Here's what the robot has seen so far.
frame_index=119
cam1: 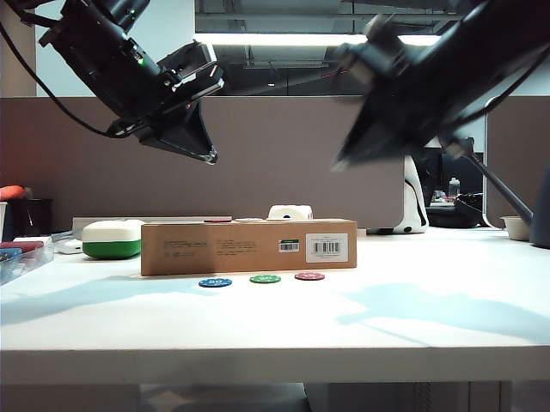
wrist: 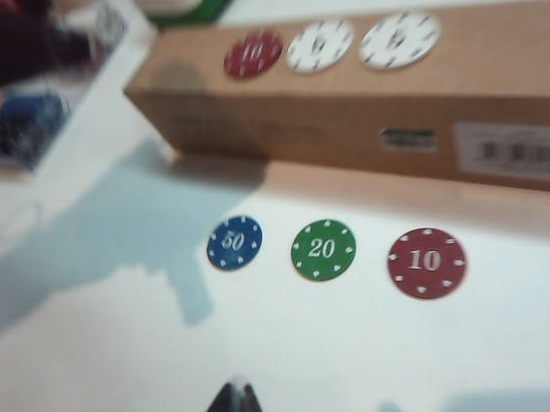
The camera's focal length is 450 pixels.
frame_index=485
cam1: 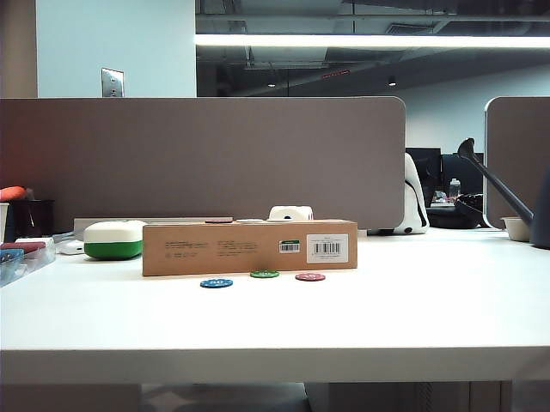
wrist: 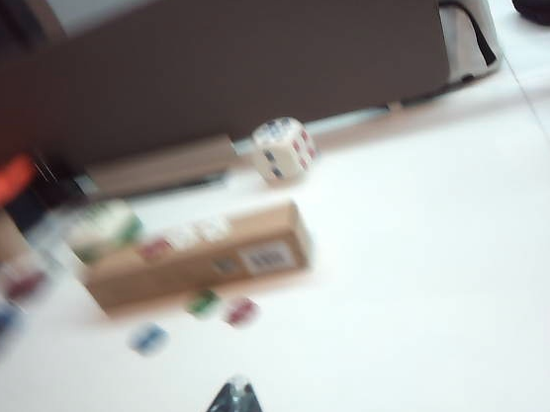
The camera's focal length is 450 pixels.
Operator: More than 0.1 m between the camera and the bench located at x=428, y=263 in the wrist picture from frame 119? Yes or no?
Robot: yes
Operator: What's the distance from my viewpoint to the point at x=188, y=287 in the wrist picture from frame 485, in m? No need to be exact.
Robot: 0.57 m
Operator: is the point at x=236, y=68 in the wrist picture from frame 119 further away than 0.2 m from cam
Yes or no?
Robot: yes
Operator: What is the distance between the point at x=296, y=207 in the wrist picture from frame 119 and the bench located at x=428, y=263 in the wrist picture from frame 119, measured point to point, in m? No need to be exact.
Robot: 0.09 m
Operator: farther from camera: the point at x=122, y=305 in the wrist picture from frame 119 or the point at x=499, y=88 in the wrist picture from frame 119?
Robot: the point at x=122, y=305 in the wrist picture from frame 119
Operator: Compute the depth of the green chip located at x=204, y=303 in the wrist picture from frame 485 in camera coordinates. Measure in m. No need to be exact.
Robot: 0.56 m
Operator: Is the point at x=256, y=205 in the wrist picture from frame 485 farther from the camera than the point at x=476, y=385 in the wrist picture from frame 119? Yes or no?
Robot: yes
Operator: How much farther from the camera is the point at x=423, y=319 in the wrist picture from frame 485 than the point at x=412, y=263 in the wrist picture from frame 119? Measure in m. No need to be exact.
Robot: 0.19 m
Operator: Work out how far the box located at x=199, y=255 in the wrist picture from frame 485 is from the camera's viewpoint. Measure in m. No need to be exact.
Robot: 0.54 m
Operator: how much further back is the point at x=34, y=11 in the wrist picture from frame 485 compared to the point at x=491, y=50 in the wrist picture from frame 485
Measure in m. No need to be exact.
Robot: 1.34 m
